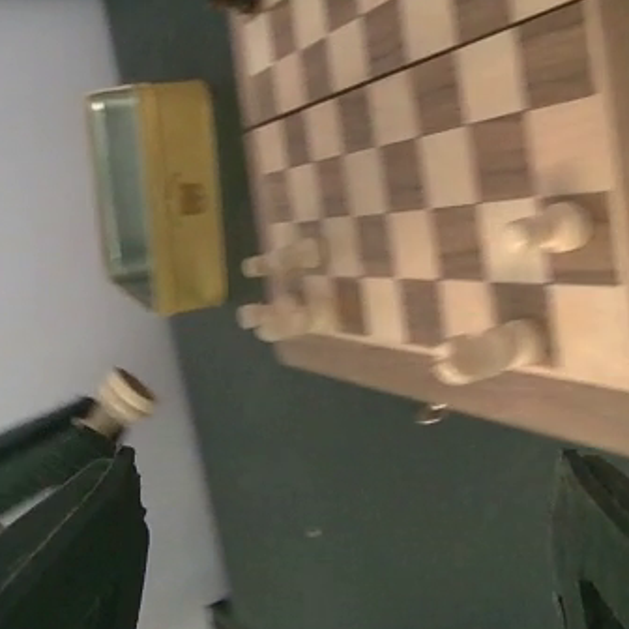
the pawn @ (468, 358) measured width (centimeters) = 1.5
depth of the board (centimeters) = 25.3
